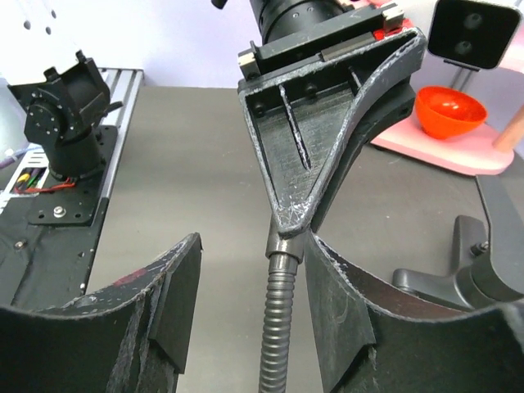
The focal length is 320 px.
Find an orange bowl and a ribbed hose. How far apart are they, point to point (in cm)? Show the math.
Orange bowl: pixel (435, 114), depth ~ 49.8 cm
Ribbed hose: pixel (282, 265), depth ~ 15.5 cm
Offset across the image ~ 31.0 cm
Depth offset = 49.8 - 15.5 = 34.3 cm
Distance = sqrt(offset across the image**2 + depth offset**2) = sqrt(31.0**2 + 34.3**2) = 46.2 cm
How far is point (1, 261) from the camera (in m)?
0.337
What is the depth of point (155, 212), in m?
0.413
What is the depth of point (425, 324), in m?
0.042
